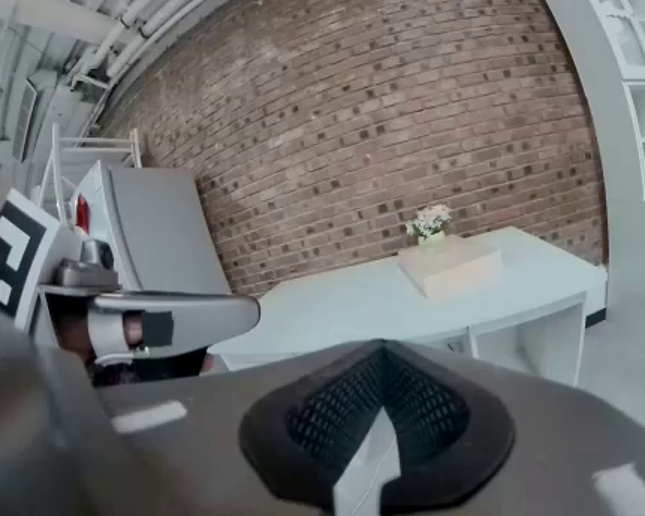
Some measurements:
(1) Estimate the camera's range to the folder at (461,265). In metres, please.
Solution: about 0.505 m
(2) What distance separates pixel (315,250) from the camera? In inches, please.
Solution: about 45.6 in
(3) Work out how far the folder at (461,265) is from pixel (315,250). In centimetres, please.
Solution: about 76.4 cm
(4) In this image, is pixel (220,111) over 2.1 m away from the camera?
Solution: no
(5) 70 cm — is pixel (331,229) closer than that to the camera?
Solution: no
